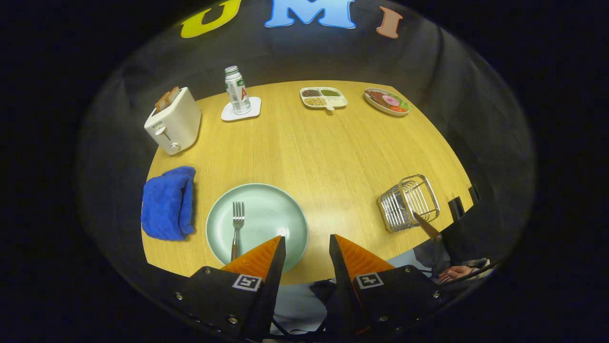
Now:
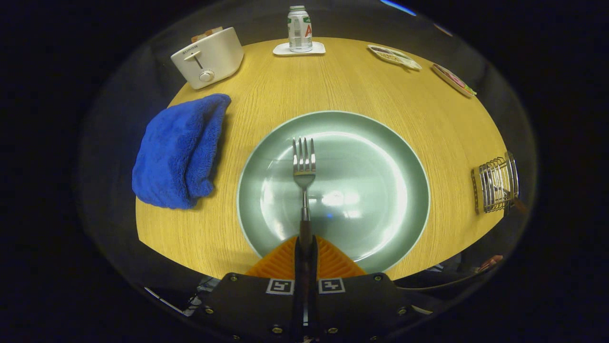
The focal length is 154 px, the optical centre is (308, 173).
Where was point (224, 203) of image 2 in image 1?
[201, 237]
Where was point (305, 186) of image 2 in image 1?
[238, 229]
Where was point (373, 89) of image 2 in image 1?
[287, 150]
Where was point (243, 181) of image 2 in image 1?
[208, 226]
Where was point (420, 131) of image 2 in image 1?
[320, 180]
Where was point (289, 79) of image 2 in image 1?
[230, 150]
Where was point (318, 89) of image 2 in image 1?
[247, 159]
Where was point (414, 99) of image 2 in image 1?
[324, 149]
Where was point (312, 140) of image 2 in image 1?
[240, 202]
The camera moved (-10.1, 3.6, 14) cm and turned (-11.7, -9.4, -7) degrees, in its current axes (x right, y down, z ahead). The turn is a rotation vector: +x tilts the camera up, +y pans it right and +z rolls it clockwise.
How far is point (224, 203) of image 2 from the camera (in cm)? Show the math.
Same point in image 1: (201, 237)
Lens distortion: too large to triangulate
Depth by eye ≈ 16.6 cm
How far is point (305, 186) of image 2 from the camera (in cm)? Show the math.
Same point in image 1: (238, 229)
Lens distortion: too large to triangulate
Depth by eye ≈ 16.0 cm
